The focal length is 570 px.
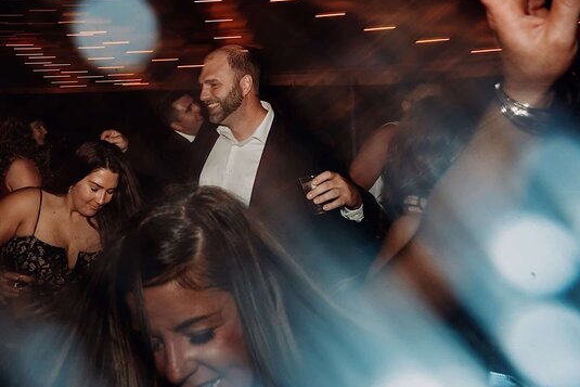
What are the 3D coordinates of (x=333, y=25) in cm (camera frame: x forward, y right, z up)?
(739, 56, 218)

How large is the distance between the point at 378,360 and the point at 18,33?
9.02m

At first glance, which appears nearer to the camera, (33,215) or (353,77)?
(33,215)

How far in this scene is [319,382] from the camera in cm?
130

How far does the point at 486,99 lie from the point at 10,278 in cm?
244

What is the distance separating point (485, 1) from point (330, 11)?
6256 mm

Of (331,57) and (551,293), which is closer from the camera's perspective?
(551,293)

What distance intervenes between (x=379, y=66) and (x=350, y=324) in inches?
271

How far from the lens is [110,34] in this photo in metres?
9.40

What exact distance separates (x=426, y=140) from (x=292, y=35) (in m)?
5.94

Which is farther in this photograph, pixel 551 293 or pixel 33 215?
pixel 33 215

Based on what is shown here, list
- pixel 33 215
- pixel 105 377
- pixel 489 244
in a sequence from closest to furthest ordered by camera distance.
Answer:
1. pixel 489 244
2. pixel 105 377
3. pixel 33 215

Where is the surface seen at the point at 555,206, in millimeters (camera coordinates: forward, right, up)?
(1185, 548, -27)

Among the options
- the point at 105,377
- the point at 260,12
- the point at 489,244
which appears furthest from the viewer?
the point at 260,12

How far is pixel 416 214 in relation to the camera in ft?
8.06

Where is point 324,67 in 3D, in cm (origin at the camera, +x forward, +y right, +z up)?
(829, 50, 183)

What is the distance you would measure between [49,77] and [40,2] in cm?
393

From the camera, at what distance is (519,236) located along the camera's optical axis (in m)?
1.17

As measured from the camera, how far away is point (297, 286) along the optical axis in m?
1.38

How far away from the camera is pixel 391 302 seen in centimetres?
137

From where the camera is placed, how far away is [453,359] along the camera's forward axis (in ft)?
4.39

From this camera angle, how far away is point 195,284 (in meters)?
1.27

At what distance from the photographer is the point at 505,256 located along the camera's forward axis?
123cm
